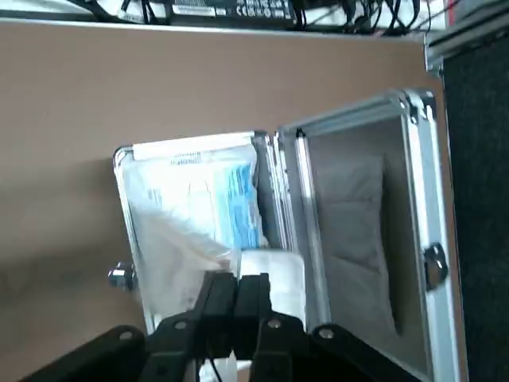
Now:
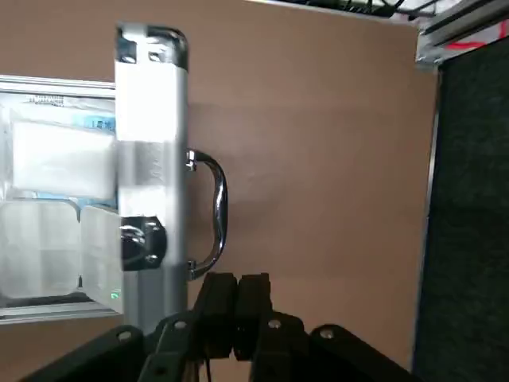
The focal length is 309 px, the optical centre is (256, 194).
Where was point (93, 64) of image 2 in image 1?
[178, 114]
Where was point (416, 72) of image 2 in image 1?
[426, 78]
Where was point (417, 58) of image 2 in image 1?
[427, 68]
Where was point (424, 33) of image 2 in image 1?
[428, 47]
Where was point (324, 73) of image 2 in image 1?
[364, 91]
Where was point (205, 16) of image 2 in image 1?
[266, 55]
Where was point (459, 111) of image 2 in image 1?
[458, 105]
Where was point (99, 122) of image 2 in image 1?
[238, 172]
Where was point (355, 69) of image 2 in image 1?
[385, 84]
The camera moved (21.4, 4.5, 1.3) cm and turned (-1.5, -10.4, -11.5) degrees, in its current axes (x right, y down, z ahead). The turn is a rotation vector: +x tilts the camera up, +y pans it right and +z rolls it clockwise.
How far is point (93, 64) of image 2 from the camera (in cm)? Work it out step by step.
Match in image 1: (178, 114)
Lens distortion: small
Corrected for the turn = (178, 114) rotated by (1.5, 10.4, 11.5) degrees = (253, 99)
Shift in x = 253 - 93 = 160 px
Pixels from centre = 253 - 256 = -3 px
Depth = (focal length * move right - pixels from centre * move ahead) / shift = (309 * 21.4 - (-3) * 1.3) / 160 = (6612.6 - (-3.9)) / 160 = 6616.5 / 160 = 41.4 cm
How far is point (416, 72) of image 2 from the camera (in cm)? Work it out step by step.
Match in image 1: (426, 78)
Lens distortion: small
Corrected for the turn = (426, 78) rotated by (1.5, 10.4, 11.5) degrees = (535, 100)
Shift in x = 535 - 416 = 119 px
Pixels from centre = 535 - 256 = 279 px
Depth = (focal length * move right - pixels from centre * move ahead) / shift = (309 * 21.4 - 279 * 1.3) / 119 = (6612.6 - 362.7) / 119 = 6249.9 / 119 = 52.5 cm
